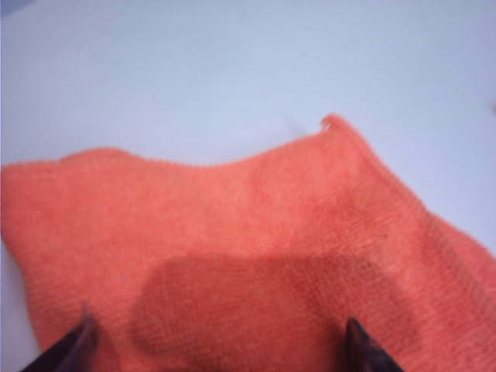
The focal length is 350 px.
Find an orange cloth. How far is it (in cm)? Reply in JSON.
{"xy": [235, 266], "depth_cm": 12.3}
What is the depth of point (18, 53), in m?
0.237
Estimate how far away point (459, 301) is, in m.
0.116
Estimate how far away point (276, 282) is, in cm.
12.2
